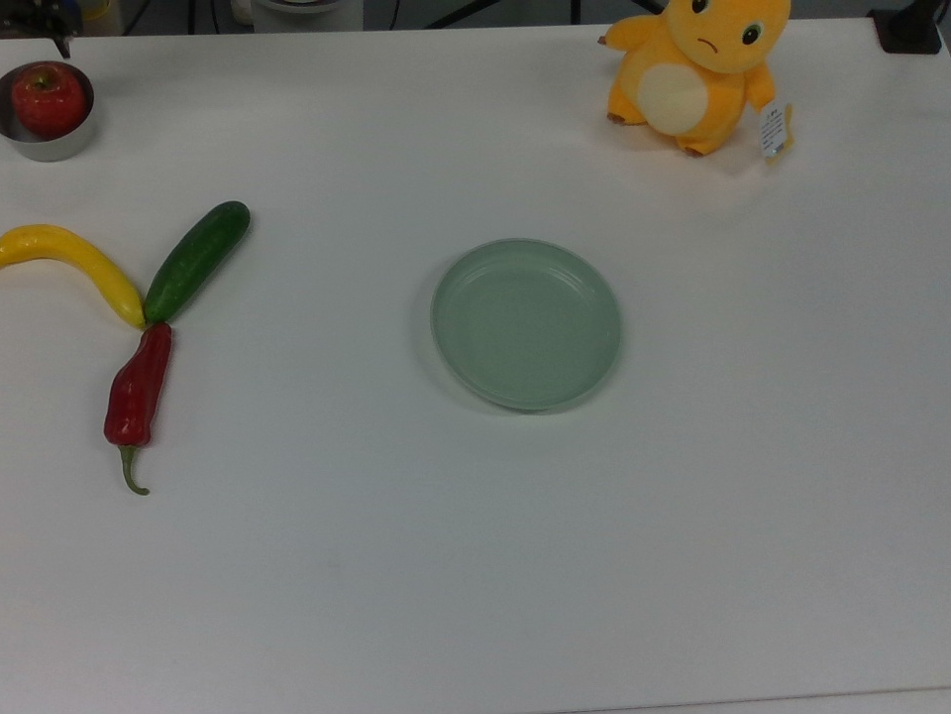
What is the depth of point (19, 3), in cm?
81.7
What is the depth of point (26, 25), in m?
0.854
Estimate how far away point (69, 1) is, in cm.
86.3
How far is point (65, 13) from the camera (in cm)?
85.3
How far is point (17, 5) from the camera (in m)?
0.816
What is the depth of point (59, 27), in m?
0.887
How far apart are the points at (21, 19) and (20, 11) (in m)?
0.015
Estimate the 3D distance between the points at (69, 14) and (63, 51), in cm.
6.7
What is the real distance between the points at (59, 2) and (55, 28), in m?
0.054
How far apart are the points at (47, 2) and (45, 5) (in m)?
0.006
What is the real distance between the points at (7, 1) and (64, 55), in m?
0.127
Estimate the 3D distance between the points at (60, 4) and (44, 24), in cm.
4.5
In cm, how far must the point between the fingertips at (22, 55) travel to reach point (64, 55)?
4.8
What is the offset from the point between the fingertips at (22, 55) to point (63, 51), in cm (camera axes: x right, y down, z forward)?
4.9, 0.1, -1.5
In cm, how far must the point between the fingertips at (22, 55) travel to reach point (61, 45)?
5.7
